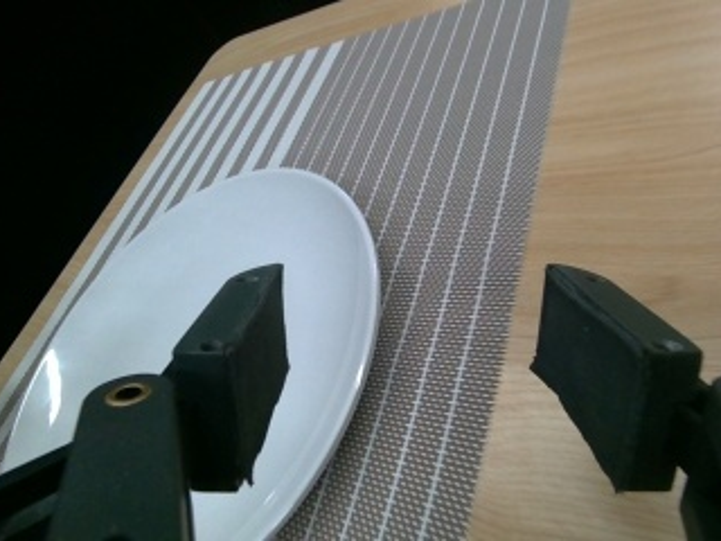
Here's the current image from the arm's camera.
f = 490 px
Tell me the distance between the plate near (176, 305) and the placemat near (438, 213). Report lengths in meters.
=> About 0.147 m apart.
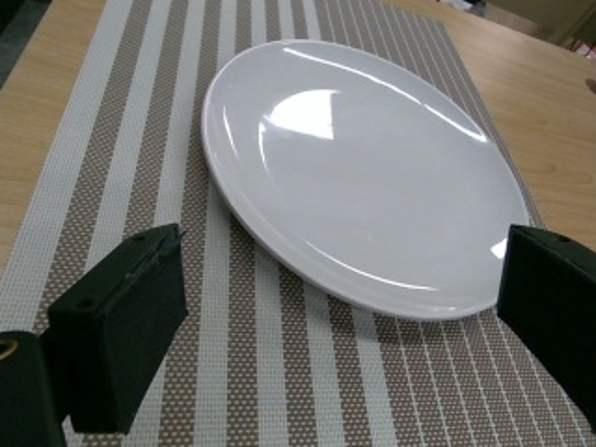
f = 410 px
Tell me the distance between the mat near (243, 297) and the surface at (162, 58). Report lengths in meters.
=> About 0.156 m apart.
